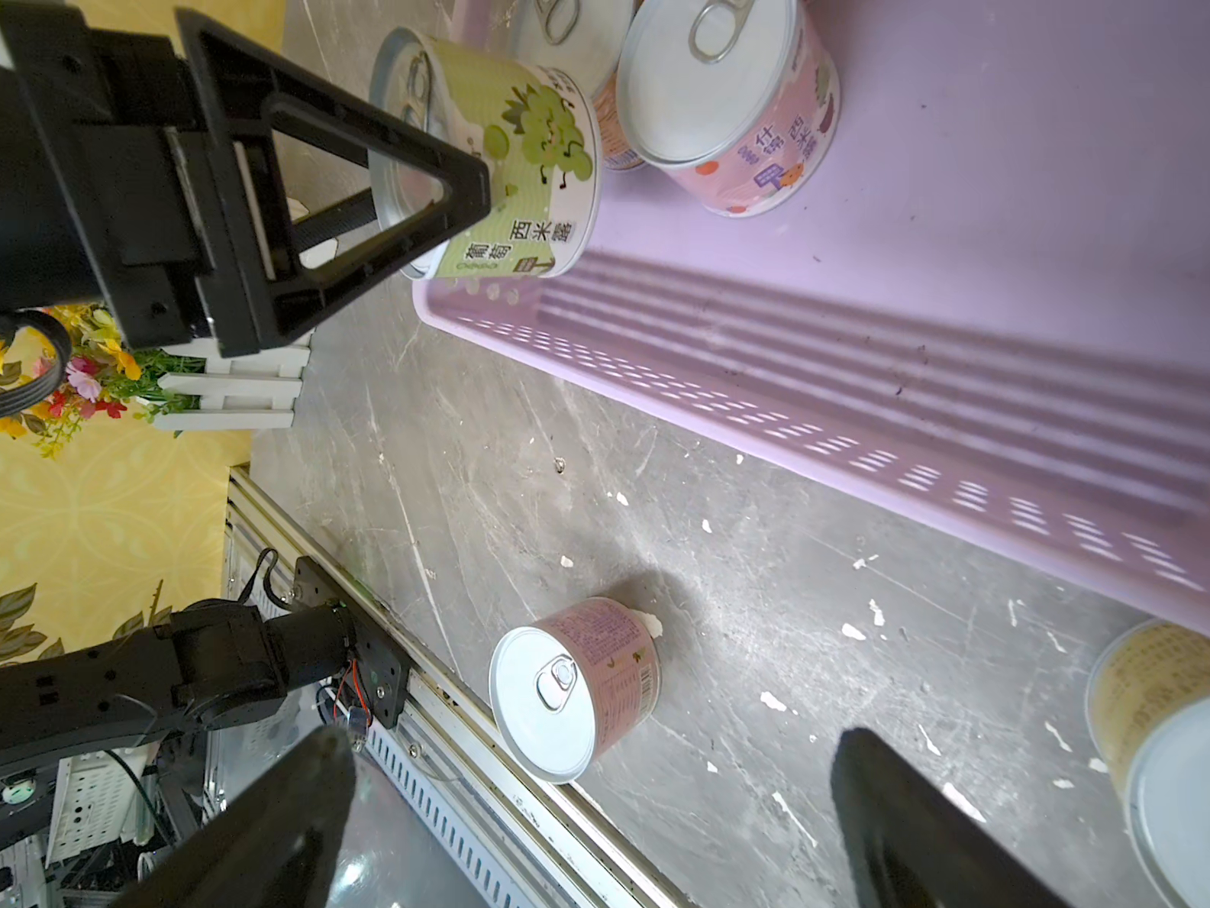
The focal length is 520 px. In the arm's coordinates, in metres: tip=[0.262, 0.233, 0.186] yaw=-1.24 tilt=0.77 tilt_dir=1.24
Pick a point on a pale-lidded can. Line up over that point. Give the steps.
Pale-lidded can: pixel (508, 109)
Spot straight below the gripper: (825, 569)
Offset right in the image ≈ -0.071 m
Offset up in the image ≈ 0.160 m
Image right, in the arm's axes = (cos(yaw), sin(yaw)) = (cos(-1.24), sin(-1.24)) = (0.325, -0.946)
Image up, in the arm's axes = (-sin(yaw), cos(yaw)) = (0.946, 0.325)
Move = offset right × image right + offset up × image up = -0.071 × (0.325, -0.946) + 0.160 × (0.946, 0.325) = (0.128, 0.119) m
Target = tip + move = (0.262, 0.233) + (0.128, 0.119) = (0.390, 0.352) m
Length of the move = √(0.128² + 0.119²) = 0.175 m
Lined up to begin with (within 0.02 m)? 0.175 ≥ 0.02, so no
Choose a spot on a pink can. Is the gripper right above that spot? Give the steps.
Pink can: pixel (727, 74)
Spot straight below the gripper: (825, 569)
Offset right in the image ≈ -0.022 m
Offset up in the image ≈ 0.186 m
Image right, in the arm's axes = (cos(yaw), sin(yaw)) = (cos(-1.24), sin(-1.24)) = (0.325, -0.946)
Image up, in the arm's axes = (-sin(yaw), cos(yaw)) = (0.946, 0.325)
Move = offset right × image right + offset up × image up = -0.022 × (0.325, -0.946) + 0.186 × (0.946, 0.325) = (0.169, 0.081) m
Target = tip + move = (0.262, 0.233) + (0.169, 0.081) = (0.431, 0.314) m
Length of the move = √(0.169² + 0.081²) = 0.187 m
Lined up (within 0.02 m)? 0.187 ≥ 0.02, so no
